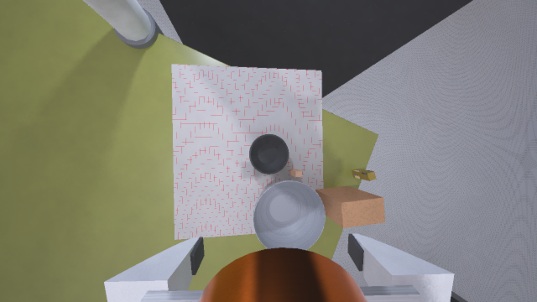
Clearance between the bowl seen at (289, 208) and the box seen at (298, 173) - 0.9 cm
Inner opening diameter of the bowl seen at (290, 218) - 16.4 cm
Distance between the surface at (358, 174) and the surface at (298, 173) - 17.4 cm
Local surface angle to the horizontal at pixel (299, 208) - 35 deg
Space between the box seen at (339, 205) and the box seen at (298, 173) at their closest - 6.8 cm
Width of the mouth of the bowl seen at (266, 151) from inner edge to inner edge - 9.1 cm
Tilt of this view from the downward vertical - 8 deg
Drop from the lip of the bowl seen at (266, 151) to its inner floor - 2.7 cm
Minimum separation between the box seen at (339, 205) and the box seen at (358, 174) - 2.9 cm
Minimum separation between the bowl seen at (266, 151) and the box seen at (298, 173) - 2.2 cm
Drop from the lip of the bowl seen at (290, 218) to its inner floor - 7.5 cm
